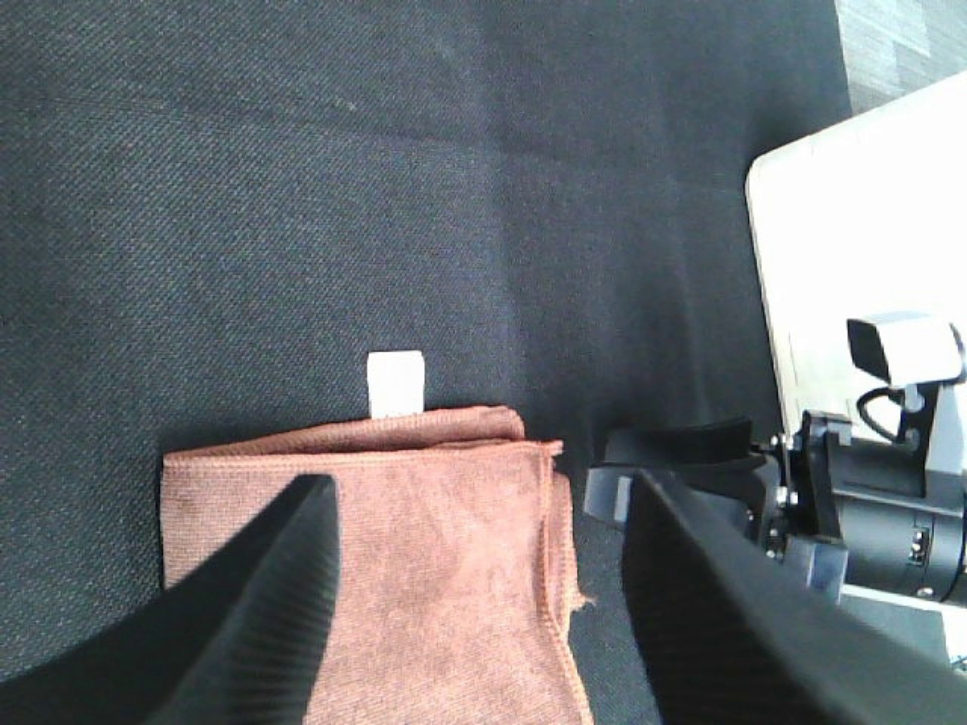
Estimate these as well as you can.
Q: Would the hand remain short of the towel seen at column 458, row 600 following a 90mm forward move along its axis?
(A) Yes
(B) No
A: (A) Yes
